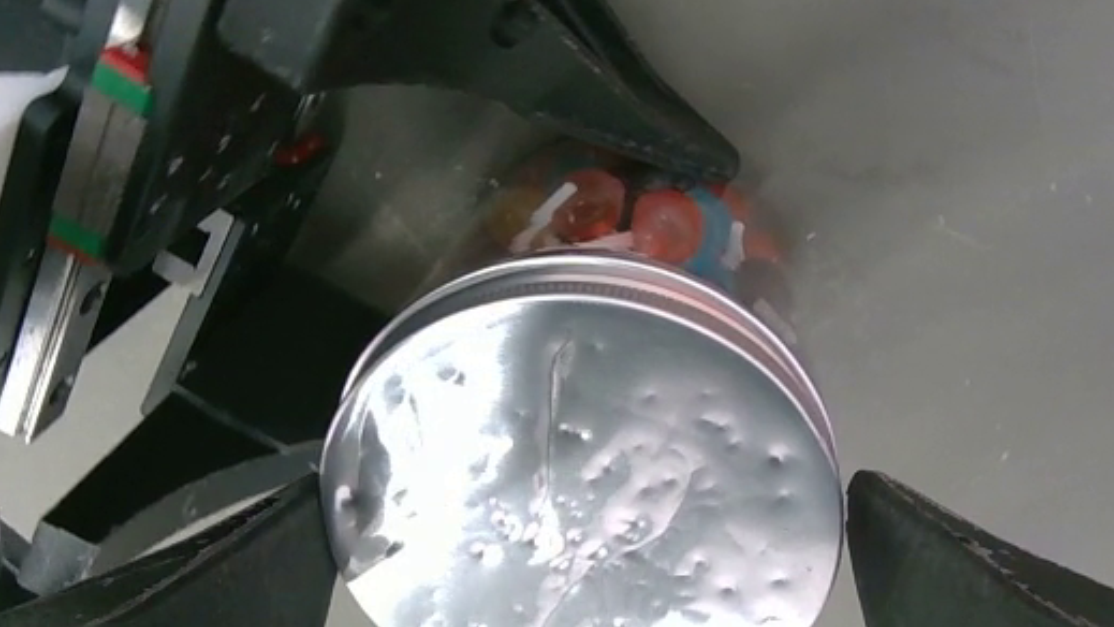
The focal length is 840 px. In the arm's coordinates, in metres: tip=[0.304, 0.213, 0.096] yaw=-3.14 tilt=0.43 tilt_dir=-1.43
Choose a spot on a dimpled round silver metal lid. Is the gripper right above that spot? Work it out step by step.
Dimpled round silver metal lid: at (584, 514)
Spot straight below the gripper: (594, 490)
Offset right in the picture: about -0.001 m
Offset up in the picture: about 0.005 m (measured parallel to the ground, though from here the point appears below the landing spot)
Picture right, in the arm's axes = (cos(yaw), sin(yaw)) = (cos(-3.14), sin(-3.14)) = (-1.000, -0.002)
Picture up, in the arm's axes = (-sin(yaw), cos(yaw)) = (0.002, -1.000)
Move = offset right * picture right + offset up * picture up = -0.001 * (-1.000, -0.002) + 0.005 * (0.002, -1.000) = (0.001, -0.005) m
New position = tip + move = (0.304, 0.213) + (0.001, -0.005) = (0.305, 0.208) m
Distance to move = sqrt(0.001^2 + (-0.005)^2) = 0.005 m
Lined up (within 0.02 m)? 0.005 < 0.02, so yes
